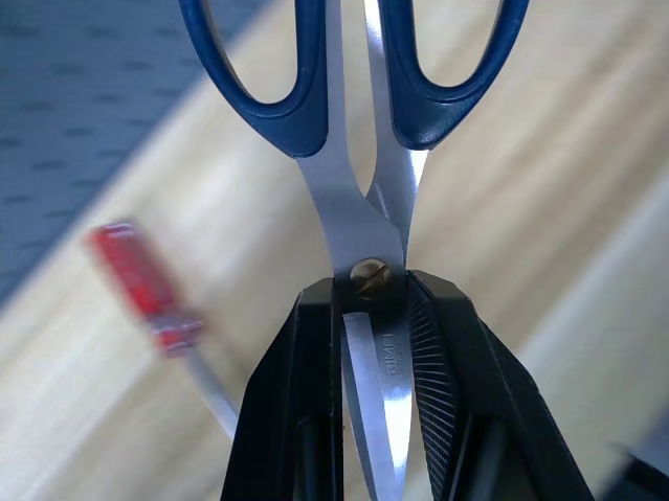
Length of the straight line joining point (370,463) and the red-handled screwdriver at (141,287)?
~16.9 cm

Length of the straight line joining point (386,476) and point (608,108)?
~18.8 cm

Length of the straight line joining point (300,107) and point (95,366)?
~20.9 cm

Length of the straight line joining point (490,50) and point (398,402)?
~8.2 cm

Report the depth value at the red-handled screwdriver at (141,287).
~22.6 cm

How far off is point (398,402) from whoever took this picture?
~10.3 cm

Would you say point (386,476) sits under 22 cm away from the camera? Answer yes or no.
yes

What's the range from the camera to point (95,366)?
~22.3 cm

